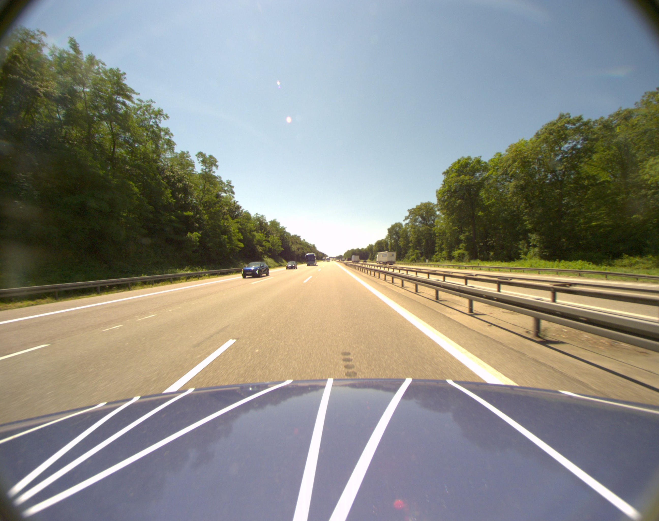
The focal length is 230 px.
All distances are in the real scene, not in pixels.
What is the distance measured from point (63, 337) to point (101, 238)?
18.3 m

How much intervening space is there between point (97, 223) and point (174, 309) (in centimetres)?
1543

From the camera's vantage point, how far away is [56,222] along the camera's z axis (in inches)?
592

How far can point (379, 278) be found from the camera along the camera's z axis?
18165mm

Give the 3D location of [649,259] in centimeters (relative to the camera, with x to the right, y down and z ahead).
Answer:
(3760, -48, 2726)

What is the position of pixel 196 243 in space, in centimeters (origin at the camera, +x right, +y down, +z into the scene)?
(-1672, -245, 2880)

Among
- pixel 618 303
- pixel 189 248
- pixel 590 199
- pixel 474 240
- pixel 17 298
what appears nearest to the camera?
pixel 618 303

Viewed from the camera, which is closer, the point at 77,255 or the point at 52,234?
the point at 52,234

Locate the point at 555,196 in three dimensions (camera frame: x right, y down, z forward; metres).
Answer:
(34.23, -10.14, 35.27)

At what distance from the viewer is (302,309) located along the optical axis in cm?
781

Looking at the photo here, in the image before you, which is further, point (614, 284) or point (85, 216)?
point (85, 216)

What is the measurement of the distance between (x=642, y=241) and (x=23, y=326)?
53.1 meters

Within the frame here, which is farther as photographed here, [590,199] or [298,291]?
[590,199]

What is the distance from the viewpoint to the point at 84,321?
715 cm

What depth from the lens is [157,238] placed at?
27.0 m

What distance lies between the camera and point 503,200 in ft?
195

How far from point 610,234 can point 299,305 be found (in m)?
48.7

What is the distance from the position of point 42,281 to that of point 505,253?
6295 cm

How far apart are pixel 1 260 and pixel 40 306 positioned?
6096mm

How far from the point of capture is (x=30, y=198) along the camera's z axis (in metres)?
13.5

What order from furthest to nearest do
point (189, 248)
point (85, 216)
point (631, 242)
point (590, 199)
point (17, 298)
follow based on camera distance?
1. point (590, 199)
2. point (631, 242)
3. point (189, 248)
4. point (85, 216)
5. point (17, 298)

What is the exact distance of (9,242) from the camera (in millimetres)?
13122

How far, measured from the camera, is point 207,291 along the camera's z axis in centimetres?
1353
